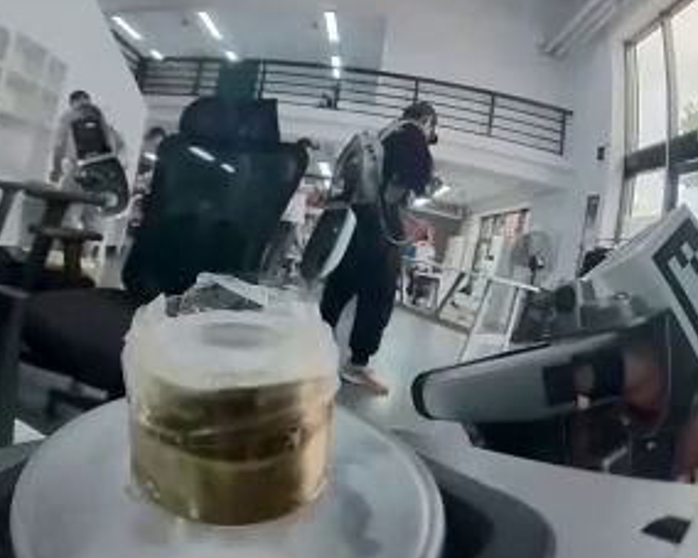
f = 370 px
Estimate the distance between the camera and the point at 237,20.
Answer: 5.22 m
the depth at the point at 541,406?
Answer: 0.17 m
For this image, determine the depth of the point at 38,197.
Answer: 0.73 m
What's farther from the viewpoint: the point at 3,82 or the point at 305,40?
Answer: The point at 305,40
Quick one: depth of the point at 170,249?
Answer: 1.02 m
Camera distance of the point at 111,79?
Answer: 3.17 m
If I drew a straight line from the point at 170,249 to the point at 541,406, how long would it be?
Answer: 1.06 m
